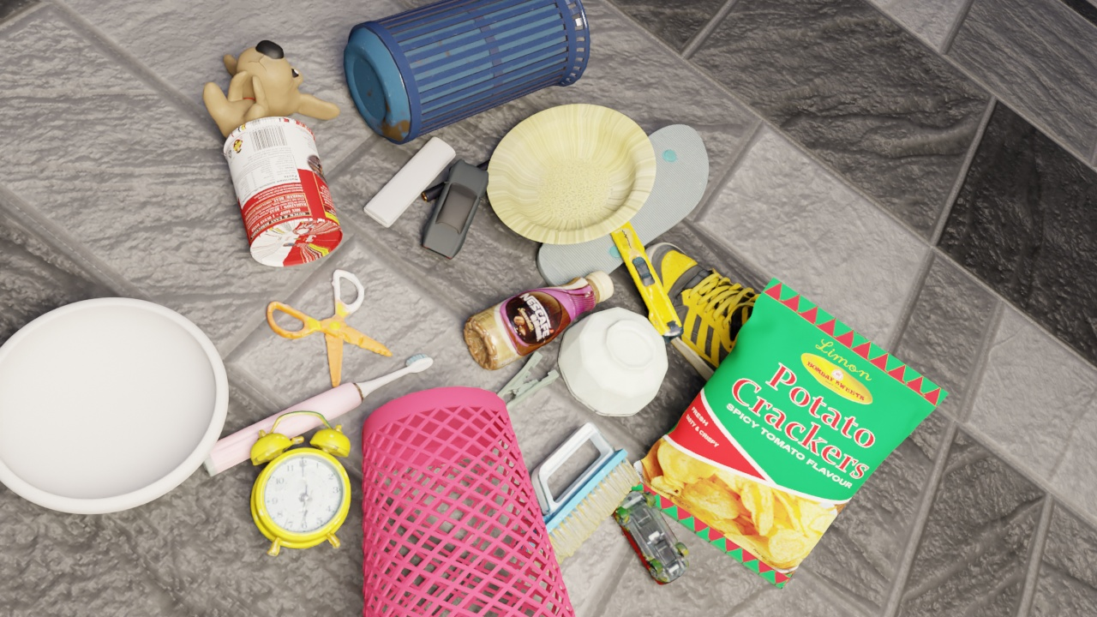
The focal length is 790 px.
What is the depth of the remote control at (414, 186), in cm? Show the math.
Edges: (447, 143), (374, 220)
True size across the line of sight ≈ 11.5 cm
Size in pixels = √((447 - 374)² + (220 - 143)²) = 106 px
Depth = focal length · true size / size in pixels = 790 · 11.5 / 106 = 85.7 cm
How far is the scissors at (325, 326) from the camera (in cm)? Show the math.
Edges: (340, 269), (382, 355)
True size across the line of sight ≈ 9.3 cm
Size in pixels = √((382 - 340)² + (355 - 269)²) = 96 px
Depth = focal length · true size / size in pixels = 790 · 9.3 / 96 = 76.5 cm
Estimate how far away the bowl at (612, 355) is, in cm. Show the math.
Edges: (557, 361), (668, 361)
True size across the line of sight ≈ 11.5 cm
Size in pixels = 668 - 557 = 111 px
Depth = focal length · true size / size in pixels = 790 · 11.5 / 111 = 81.8 cm
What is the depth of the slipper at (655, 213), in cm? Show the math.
Edges: (697, 132), (550, 284)
True size across the line of sight ≈ 24.6 cm
Size in pixels = √((697 - 550)² + (284 - 132)²) = 211 px
Depth = focal length · true size / size in pixels = 790 · 24.6 / 211 = 92.1 cm
